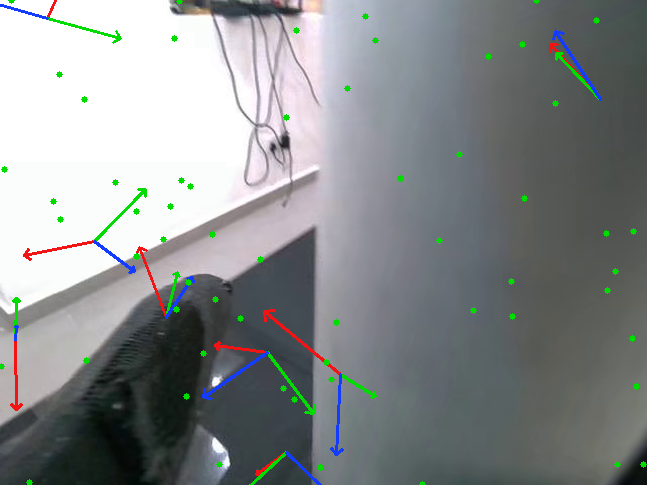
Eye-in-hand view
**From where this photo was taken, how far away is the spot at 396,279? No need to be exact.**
It's 5 cm away.

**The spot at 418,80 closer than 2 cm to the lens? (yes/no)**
no

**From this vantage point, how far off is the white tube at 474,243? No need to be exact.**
It's about 4 cm away.

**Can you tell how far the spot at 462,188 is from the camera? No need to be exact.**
It's 4 cm away.

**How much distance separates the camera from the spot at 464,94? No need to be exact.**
The camera is 5 cm from the spot at 464,94.

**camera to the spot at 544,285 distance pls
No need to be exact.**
It's about 4 cm away.

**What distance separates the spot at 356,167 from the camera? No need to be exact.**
Somewhere near 5 cm.

